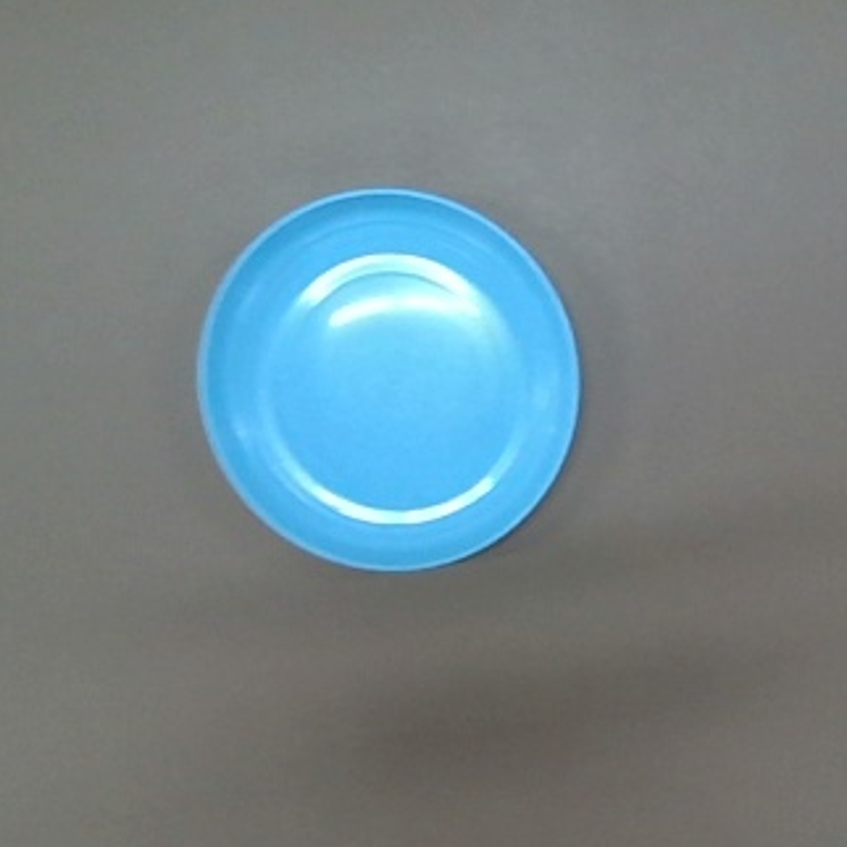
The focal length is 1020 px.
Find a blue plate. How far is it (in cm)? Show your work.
Location: (248, 427)
Edges: (198, 381), (580, 381)
Size in the image = 580 - 198 = 382 px
Physical size ≈ 19.9 cm
Distance = focal length · physical size / size in the image = 1020 · 19.9 / 382 = 53.1 cm
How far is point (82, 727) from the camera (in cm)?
59.4
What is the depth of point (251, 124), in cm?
52.6
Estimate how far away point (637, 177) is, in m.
0.536
